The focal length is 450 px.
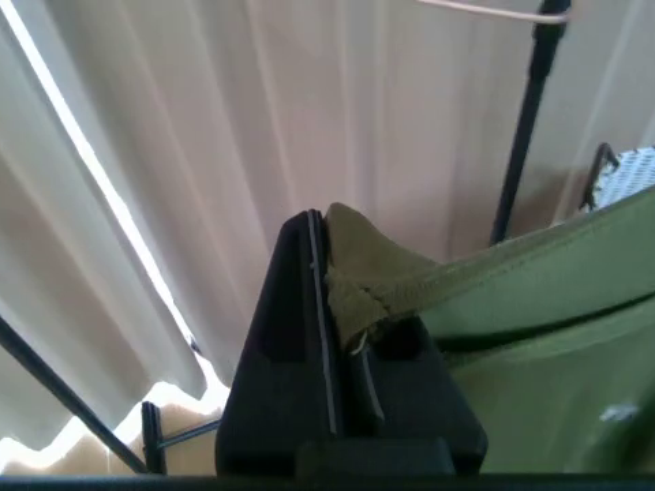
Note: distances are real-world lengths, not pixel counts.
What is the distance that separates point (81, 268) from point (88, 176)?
23.2 centimetres

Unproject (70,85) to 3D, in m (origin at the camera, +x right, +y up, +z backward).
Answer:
(-0.310, 0.193, -0.509)

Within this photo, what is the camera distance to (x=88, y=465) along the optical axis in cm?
97.5

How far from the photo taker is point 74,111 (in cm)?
53.1

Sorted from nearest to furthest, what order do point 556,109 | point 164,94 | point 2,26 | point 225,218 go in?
point 2,26 < point 164,94 < point 225,218 < point 556,109

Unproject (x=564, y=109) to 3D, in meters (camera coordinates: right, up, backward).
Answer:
(0.473, 0.274, -0.935)

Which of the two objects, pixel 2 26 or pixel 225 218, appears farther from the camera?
pixel 225 218

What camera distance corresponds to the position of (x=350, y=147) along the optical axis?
29.56 inches

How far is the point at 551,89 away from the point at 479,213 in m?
0.29

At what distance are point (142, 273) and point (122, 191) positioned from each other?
188 mm

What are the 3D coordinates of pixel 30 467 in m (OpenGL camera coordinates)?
(-0.698, -0.523, -0.985)

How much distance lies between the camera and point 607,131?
104.1cm

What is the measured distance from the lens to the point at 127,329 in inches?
35.06

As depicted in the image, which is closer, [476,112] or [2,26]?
[2,26]

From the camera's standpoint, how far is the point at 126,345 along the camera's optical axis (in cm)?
93.4

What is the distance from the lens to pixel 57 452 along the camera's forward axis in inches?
39.39

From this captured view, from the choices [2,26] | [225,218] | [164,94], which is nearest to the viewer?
[2,26]

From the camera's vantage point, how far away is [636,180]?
3.053 ft

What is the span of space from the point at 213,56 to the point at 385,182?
427mm

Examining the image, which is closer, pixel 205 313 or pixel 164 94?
pixel 164 94

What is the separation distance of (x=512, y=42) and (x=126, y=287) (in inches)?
30.98

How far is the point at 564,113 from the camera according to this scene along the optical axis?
945mm

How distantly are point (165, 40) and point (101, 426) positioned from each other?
2.010 feet
